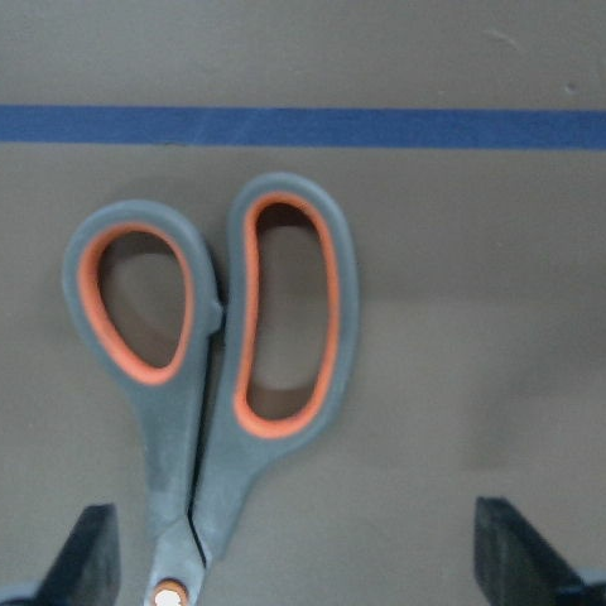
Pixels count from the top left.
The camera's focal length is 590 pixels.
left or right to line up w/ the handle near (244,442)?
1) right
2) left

2

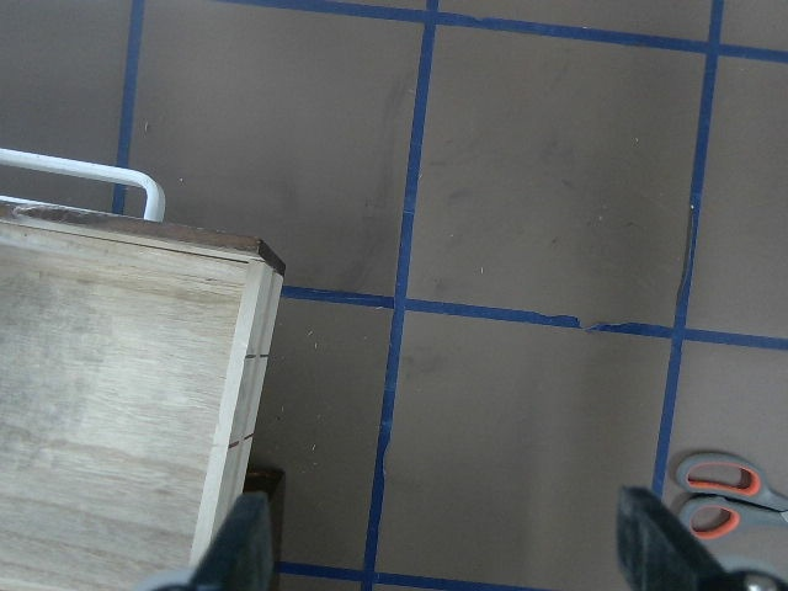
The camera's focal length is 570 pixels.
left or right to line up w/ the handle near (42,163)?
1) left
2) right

1

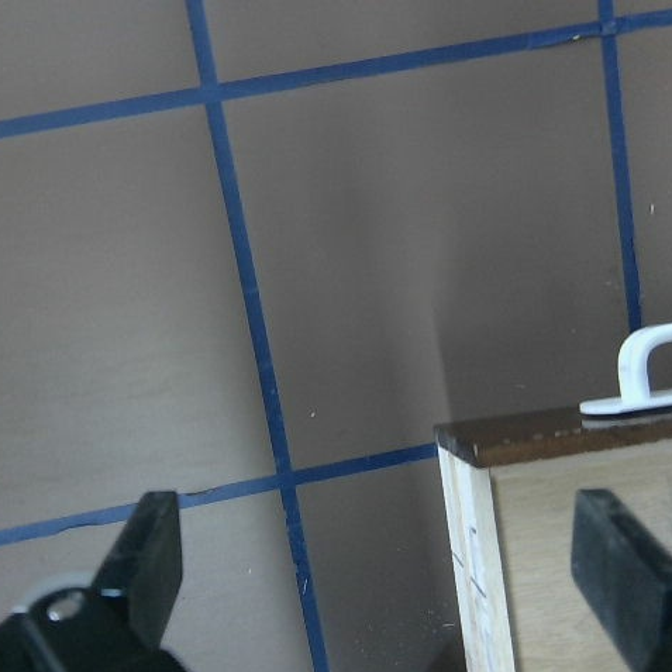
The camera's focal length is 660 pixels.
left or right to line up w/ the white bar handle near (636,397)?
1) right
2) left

1

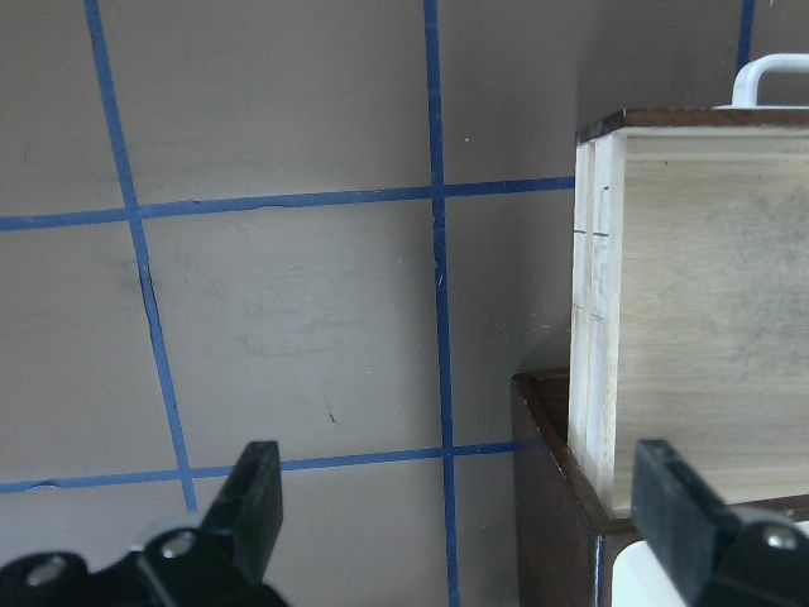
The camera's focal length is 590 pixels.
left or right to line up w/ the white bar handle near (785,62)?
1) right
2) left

1

